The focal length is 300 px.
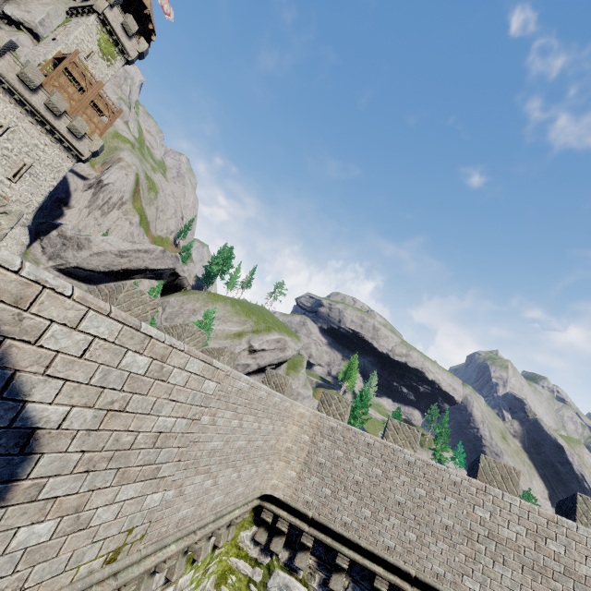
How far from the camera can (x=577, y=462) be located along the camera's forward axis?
7475 cm

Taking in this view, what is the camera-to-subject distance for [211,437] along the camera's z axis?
15.5ft

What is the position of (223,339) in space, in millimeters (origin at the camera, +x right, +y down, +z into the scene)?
(-11383, 6977, 47000)

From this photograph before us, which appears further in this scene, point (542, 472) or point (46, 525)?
point (542, 472)

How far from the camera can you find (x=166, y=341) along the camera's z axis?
322 cm

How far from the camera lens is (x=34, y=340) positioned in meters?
2.04

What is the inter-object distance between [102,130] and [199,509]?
43.4m

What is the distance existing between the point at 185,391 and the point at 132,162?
7808 cm

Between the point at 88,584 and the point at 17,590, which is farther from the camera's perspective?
the point at 88,584

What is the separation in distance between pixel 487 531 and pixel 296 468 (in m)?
4.89

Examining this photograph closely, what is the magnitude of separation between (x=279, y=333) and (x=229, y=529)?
46.5 metres

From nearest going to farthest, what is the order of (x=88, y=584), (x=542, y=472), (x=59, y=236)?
1. (x=88, y=584)
2. (x=59, y=236)
3. (x=542, y=472)

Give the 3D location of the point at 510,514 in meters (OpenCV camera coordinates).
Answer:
(5.26, 5.38, 7.24)

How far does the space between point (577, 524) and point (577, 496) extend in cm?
484

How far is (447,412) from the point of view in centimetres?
6725

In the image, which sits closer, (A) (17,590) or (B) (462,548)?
(A) (17,590)

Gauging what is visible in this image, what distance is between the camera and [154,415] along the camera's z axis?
11.0 feet

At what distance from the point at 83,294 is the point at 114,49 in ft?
165

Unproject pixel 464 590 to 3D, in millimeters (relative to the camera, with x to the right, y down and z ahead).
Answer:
(3912, 6849, 6859)

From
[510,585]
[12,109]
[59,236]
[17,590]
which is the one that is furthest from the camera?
[59,236]

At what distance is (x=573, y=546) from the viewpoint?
267 inches

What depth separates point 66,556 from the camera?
2770 millimetres

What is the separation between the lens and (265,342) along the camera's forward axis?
4988 cm
